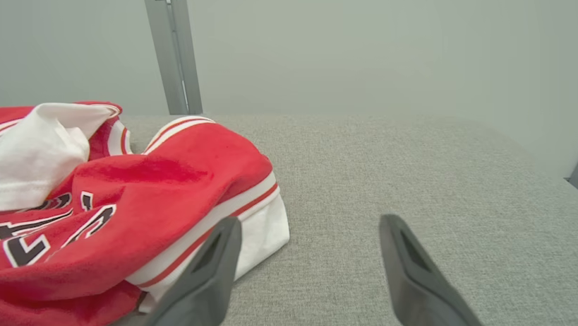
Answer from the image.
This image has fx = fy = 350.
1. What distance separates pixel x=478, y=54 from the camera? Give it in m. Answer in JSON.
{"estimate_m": 0.74}
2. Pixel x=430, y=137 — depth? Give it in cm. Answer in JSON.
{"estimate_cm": 41}
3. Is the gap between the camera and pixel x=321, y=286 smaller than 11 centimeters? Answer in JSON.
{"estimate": false}
